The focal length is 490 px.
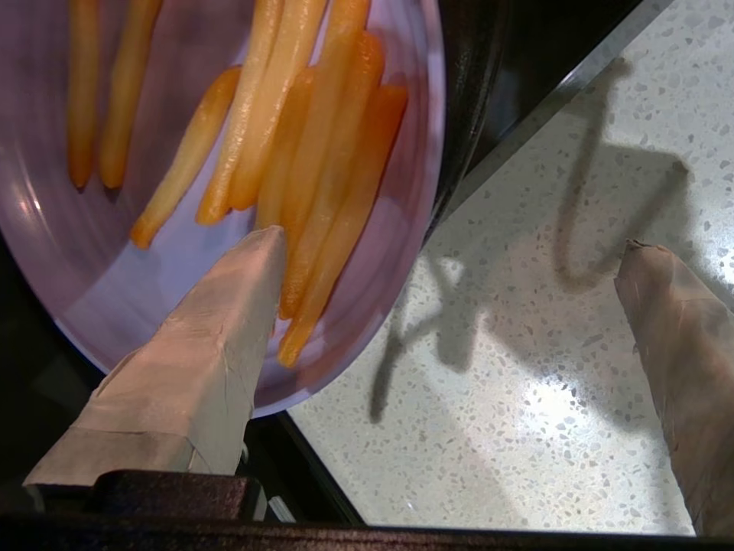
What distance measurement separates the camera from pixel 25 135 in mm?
193

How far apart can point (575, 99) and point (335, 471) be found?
21.7 centimetres

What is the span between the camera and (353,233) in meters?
0.142

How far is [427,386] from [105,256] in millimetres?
146

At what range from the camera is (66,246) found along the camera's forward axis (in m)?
0.198

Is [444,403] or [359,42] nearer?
[359,42]

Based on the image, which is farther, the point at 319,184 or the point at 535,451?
the point at 535,451

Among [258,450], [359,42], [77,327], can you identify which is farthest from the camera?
[258,450]

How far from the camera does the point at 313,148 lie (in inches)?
5.62

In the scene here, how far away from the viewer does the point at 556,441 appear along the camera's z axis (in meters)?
0.205

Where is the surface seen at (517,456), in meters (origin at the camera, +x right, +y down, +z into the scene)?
(0.068, 0.081, 0.215)

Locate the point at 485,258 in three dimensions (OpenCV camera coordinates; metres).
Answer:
(0.050, -0.007, 0.202)

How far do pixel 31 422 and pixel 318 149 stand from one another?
186 mm

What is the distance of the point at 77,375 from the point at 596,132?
0.254 m

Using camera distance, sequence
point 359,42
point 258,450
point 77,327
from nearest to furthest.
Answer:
1. point 359,42
2. point 77,327
3. point 258,450

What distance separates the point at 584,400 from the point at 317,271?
0.413ft

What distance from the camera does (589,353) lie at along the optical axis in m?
0.190

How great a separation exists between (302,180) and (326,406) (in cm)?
15.2

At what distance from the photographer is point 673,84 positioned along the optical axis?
0.157 metres

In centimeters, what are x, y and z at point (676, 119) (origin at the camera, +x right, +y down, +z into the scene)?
(10.6, -5.3, 15.8)

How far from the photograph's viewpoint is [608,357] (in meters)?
0.187

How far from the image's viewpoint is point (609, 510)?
20.0 centimetres
